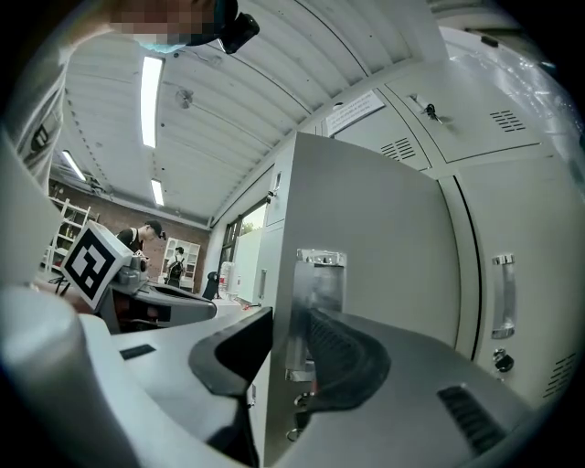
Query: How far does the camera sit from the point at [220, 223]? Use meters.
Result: roughly 3.56 meters
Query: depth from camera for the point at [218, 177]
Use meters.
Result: roughly 2.25 meters
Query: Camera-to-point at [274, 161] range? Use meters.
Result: roughly 1.71 meters
